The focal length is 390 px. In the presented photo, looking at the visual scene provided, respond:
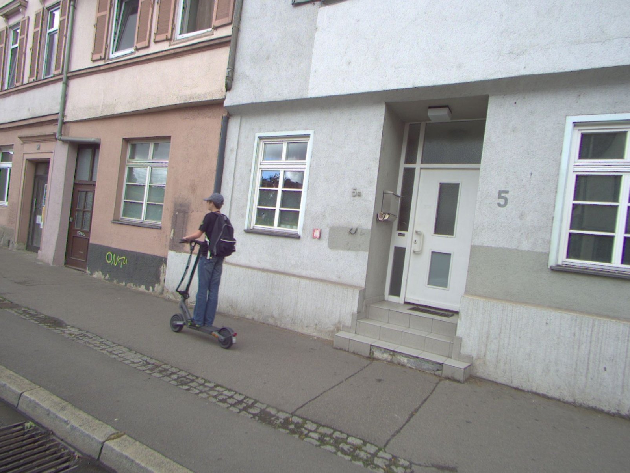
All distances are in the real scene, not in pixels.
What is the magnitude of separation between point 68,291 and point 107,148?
3.38m

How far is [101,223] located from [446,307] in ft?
24.9

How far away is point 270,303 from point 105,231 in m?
4.87

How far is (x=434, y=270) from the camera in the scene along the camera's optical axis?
6098 mm

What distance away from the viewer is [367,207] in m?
5.71

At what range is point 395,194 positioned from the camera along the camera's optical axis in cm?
594

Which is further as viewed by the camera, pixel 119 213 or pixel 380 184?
pixel 119 213

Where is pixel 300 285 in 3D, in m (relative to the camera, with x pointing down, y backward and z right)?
(0.73, -6.01, -0.23)

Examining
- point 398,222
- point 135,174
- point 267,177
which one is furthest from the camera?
point 135,174

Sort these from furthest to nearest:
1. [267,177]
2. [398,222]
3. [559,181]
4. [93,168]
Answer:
[93,168] → [267,177] → [398,222] → [559,181]

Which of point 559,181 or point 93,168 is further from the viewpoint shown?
point 93,168

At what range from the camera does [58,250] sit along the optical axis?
31.6 ft

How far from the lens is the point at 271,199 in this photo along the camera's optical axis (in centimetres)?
709

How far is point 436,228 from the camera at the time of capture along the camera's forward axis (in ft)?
19.8

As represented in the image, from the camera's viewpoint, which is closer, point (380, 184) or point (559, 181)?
point (559, 181)

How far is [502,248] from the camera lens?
480 cm

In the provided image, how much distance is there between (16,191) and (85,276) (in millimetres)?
4668

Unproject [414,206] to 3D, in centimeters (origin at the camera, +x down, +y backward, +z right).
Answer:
(-55, -759, 193)

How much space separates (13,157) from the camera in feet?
37.3

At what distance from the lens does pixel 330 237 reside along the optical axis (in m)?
5.97

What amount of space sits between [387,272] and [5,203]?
12474 millimetres

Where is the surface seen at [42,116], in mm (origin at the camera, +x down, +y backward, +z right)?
(-3084, -10277, -7291)

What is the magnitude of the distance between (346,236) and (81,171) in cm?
767
